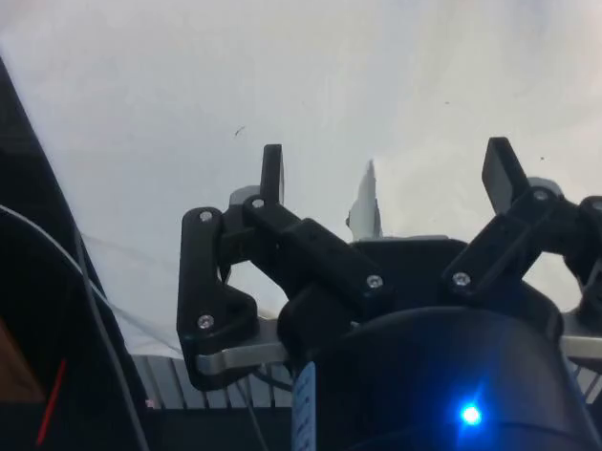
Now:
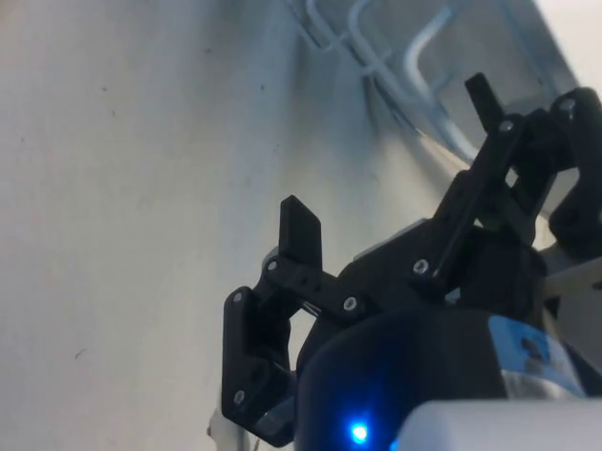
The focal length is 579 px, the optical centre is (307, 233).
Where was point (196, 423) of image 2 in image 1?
[336, 212]
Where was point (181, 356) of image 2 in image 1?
[326, 147]
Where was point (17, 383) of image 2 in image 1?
[187, 150]
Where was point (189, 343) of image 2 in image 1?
[335, 135]
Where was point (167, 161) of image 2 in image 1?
out of view
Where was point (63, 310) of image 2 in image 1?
[225, 87]
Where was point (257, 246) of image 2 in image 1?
[412, 39]
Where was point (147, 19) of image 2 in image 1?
out of view
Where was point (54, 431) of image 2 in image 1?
[216, 197]
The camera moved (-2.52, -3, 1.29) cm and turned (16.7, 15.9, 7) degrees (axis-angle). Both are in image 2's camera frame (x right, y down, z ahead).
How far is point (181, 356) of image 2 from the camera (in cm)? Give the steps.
Match in image 1: (326, 147)
Lens distortion: small
Without the rotation = (326, 147) rotated by (-16.7, -15.9, -7) degrees = (161, 326)
Shift in y = 326 - 356 = -30 px
Pixels from centre = 326 - 233 = 93 px
Depth = (focal length * move down - pixels from centre * move ahead) / shift = (579 * (-3) - 93 * 1.29) / (-30) = (-1737 - 119.97) / (-30) = -1856.97 / (-30) = 61.9 cm
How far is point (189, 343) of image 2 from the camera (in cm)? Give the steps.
Match in image 1: (335, 135)
Lens distortion: small
Without the rotation = (335, 135) rotated by (-16.7, -15.9, -7) degrees = (170, 313)
Shift in y = 313 - 343 = -30 px
Pixels from centre = 313 - 233 = 80 px
Depth = (focal length * move down - pixels from centre * move ahead) / shift = (579 * (-3) - 80 * 1.29) / (-30) = (-1737 - 103.2) / (-30) = -1840.2 / (-30) = 61.3 cm
